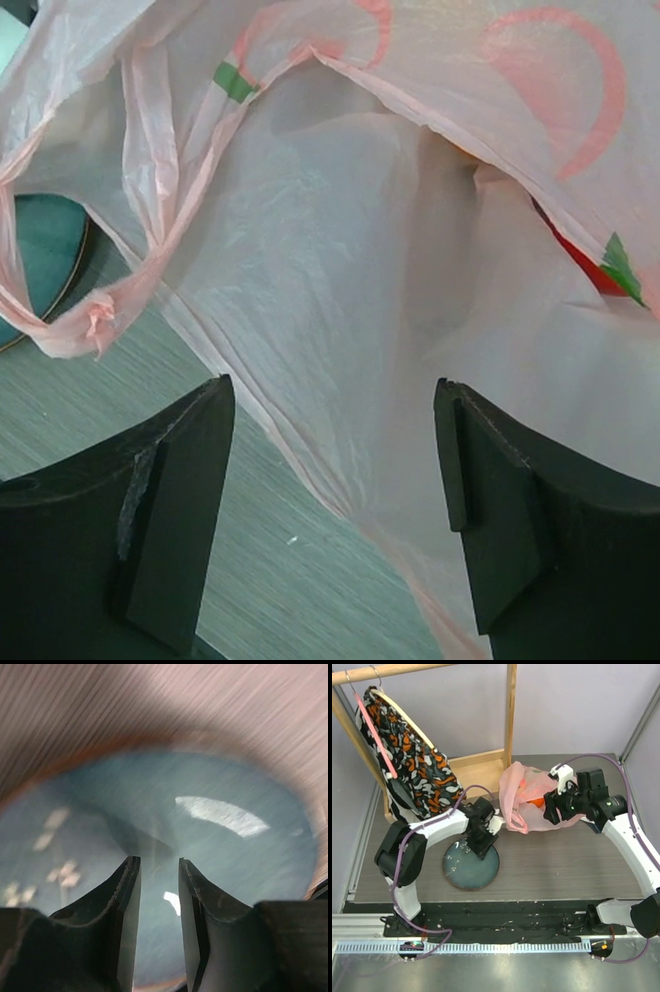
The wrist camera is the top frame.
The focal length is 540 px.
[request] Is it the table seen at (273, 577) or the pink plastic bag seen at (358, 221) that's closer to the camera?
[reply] The pink plastic bag is the nearer one.
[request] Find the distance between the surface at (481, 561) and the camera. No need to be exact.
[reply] 0.11 meters or so.
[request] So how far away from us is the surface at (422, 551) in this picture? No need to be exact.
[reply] Maybe 0.19 meters.
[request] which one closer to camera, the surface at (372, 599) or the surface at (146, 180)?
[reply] The surface at (146, 180) is nearer the lens.
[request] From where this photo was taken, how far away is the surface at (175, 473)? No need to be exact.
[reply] About 0.10 meters.
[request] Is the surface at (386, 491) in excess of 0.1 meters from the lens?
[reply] yes
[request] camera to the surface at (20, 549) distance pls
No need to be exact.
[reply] Roughly 0.05 meters from the viewpoint.
